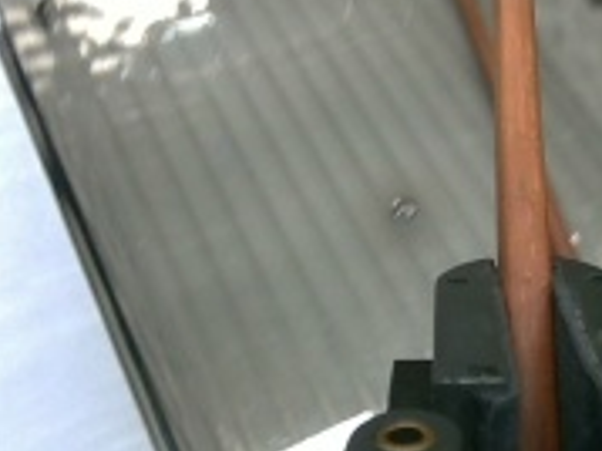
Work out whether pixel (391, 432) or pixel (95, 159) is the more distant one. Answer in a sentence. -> Pixel (95, 159) is more distant.
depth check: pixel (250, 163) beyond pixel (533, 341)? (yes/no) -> yes
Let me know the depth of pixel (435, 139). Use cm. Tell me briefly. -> Looks like 23.3 centimeters.
